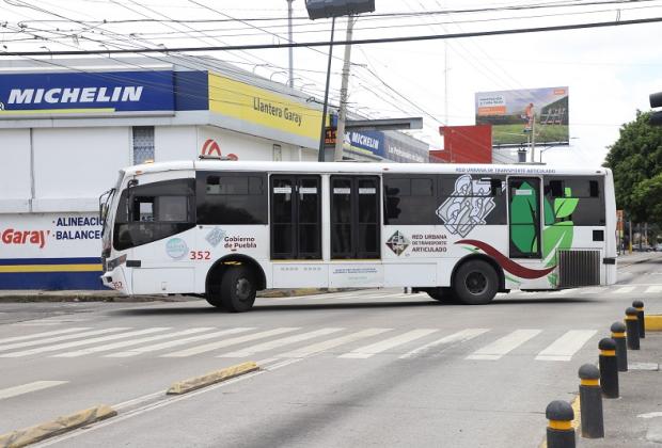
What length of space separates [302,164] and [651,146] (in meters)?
50.0

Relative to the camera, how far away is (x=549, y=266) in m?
20.2

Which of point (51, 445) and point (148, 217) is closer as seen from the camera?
point (51, 445)

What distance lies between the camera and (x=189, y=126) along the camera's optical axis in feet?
92.0

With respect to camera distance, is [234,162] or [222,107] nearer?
[234,162]

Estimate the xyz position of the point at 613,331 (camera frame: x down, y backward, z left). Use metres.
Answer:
(1.20, -9.03, -3.16)

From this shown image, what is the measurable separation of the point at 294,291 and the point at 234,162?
9.91 metres

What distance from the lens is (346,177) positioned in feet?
64.4

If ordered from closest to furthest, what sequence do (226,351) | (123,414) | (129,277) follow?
(123,414), (226,351), (129,277)

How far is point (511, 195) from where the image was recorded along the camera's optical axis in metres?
20.4

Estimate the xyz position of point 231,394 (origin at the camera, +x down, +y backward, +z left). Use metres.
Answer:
(1.84, -8.75, 1.08)

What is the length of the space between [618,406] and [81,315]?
14931 mm

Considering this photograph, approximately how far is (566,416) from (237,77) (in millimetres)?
27465

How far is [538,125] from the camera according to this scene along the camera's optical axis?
78.9 meters

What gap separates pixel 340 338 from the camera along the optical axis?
1359cm

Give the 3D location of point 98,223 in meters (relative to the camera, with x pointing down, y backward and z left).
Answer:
(-0.02, -28.06, 8.07)

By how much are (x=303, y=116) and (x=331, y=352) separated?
24.2 meters

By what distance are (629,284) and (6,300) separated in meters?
21.8

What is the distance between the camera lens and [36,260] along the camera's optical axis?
2791 cm

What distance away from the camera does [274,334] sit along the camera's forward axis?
14.5 metres

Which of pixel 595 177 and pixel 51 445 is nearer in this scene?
pixel 51 445

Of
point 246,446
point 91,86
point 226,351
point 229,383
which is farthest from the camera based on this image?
point 91,86

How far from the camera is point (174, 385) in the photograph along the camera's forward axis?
8.95 metres
